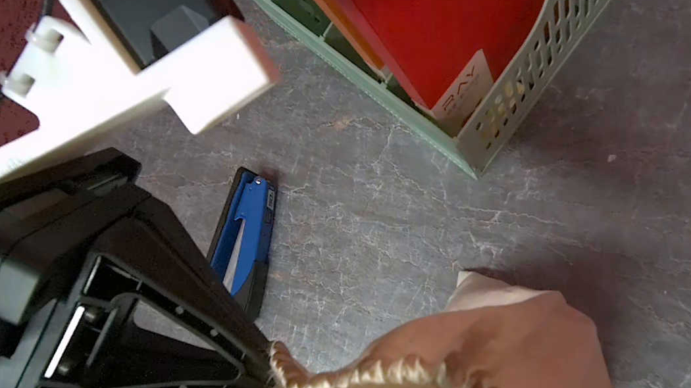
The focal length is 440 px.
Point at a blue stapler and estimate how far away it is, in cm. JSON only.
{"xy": [243, 235], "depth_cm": 46.9}
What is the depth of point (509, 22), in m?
0.33
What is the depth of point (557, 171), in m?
0.39
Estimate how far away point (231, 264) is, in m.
0.47
